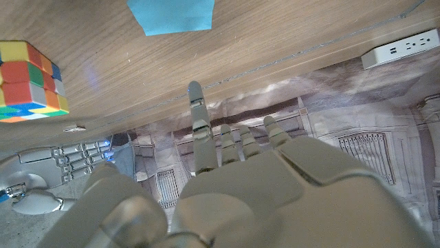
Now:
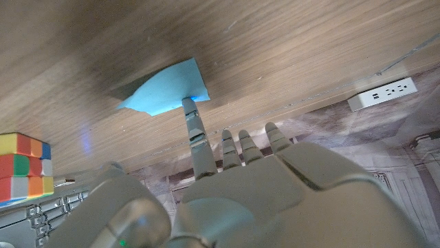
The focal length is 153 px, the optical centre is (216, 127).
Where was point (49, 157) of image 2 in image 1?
[60, 79]
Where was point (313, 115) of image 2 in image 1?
[322, 73]
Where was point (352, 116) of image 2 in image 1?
[363, 75]
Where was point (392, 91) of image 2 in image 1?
[413, 45]
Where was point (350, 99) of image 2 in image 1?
[364, 55]
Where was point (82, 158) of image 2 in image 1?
[90, 97]
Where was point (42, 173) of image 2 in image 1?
[56, 91]
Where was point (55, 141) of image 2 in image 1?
[63, 64]
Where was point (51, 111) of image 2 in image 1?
[56, 14]
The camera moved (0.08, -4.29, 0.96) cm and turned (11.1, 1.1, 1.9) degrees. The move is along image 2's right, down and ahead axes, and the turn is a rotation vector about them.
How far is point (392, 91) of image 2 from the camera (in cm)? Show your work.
In image 1: (413, 45)
Lens distortion: small, but non-square pixels can throw off triangulation
Depth by eye ≈ 48.5 cm
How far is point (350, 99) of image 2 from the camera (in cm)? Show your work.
In image 1: (364, 55)
Lens distortion: small, but non-square pixels can throw off triangulation
Depth by eye ≈ 57.3 cm
